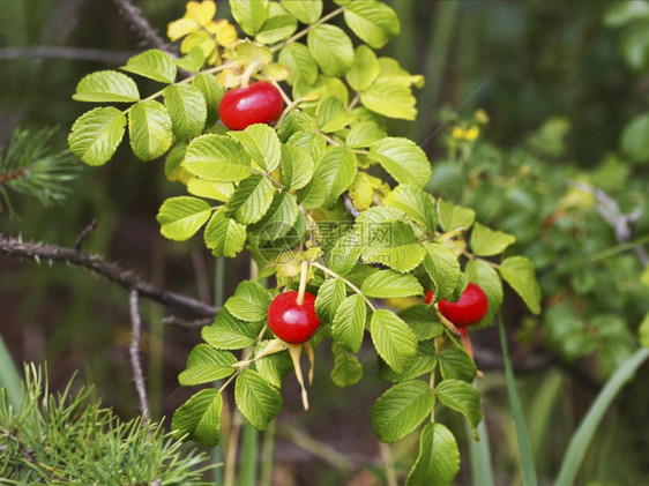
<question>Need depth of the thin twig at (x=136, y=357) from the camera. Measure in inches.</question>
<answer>That's 17.0 inches.</answer>
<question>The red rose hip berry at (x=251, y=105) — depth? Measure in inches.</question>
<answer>Its depth is about 15.3 inches.</answer>
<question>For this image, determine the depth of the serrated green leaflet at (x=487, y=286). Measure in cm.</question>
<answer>Looks like 41.8 centimetres.</answer>
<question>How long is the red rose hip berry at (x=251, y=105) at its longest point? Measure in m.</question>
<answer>close to 0.026 metres</answer>
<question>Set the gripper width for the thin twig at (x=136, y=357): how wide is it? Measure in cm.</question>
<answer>Maybe 0.4 centimetres.</answer>
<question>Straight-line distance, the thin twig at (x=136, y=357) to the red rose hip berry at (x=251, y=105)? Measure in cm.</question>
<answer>Best guess: 12.9 centimetres.</answer>
